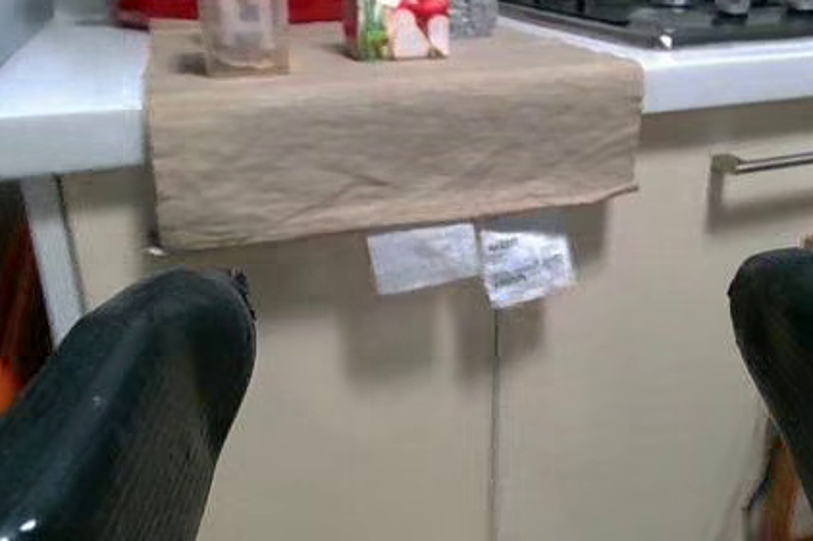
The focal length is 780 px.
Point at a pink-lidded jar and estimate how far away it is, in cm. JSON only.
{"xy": [241, 20], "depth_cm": 48.1}
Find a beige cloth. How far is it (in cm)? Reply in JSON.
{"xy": [395, 126], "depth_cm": 47.5}
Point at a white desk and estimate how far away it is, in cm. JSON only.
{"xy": [27, 116], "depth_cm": 41.6}
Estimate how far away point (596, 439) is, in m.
0.652
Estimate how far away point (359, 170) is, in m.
0.471
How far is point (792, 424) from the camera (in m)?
0.089
